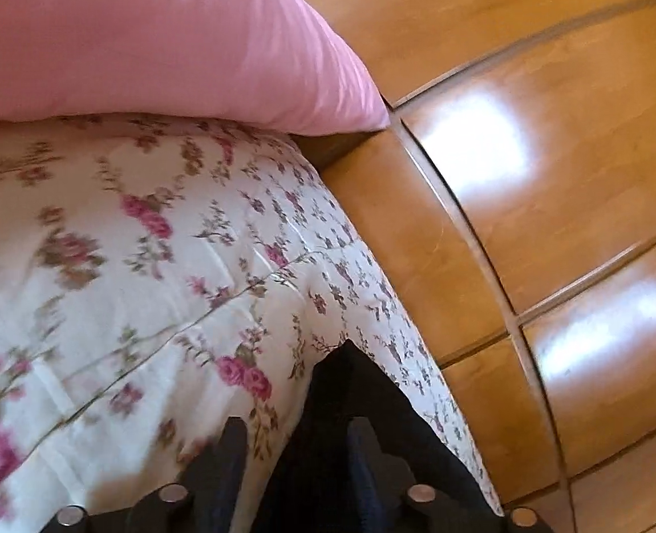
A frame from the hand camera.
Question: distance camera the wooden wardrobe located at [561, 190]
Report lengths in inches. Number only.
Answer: 18

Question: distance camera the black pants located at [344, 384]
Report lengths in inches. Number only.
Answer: 7

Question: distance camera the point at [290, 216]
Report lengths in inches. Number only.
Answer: 12

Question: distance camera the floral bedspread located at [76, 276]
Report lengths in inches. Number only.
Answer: 4

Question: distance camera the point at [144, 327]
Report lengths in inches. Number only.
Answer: 4

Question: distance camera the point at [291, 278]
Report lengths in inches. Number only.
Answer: 9

